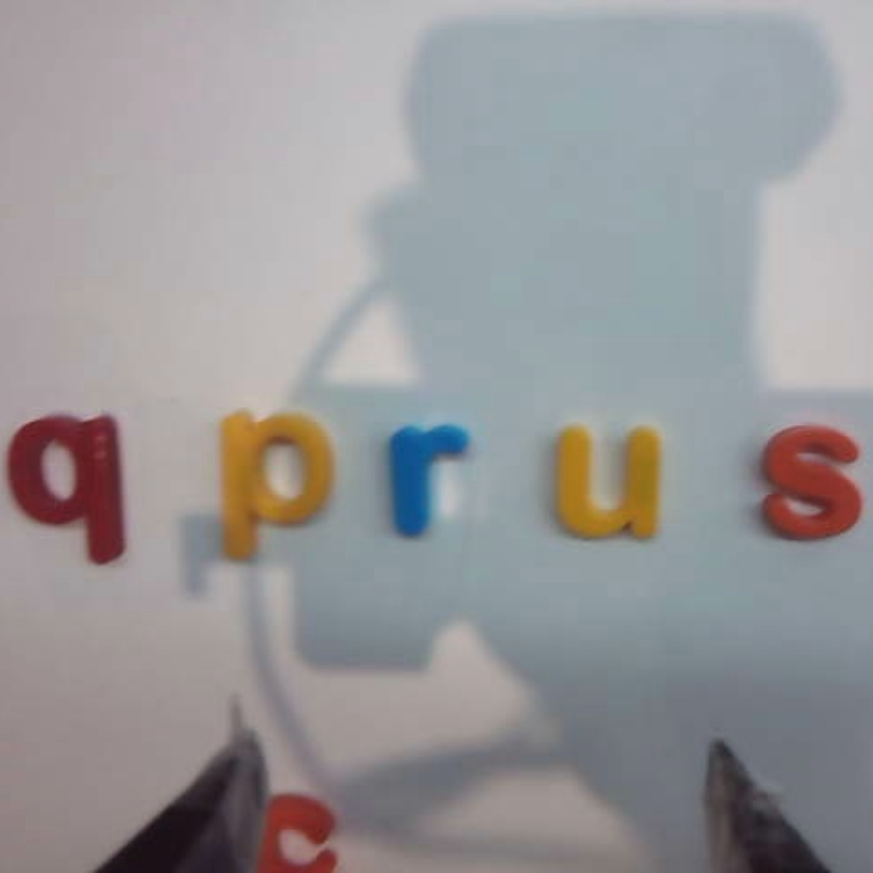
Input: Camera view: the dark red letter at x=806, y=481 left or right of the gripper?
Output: My answer: right.
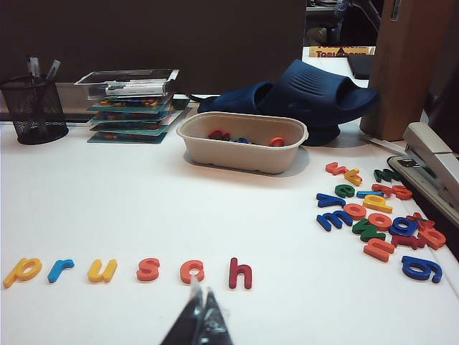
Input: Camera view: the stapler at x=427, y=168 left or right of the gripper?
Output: My answer: right.
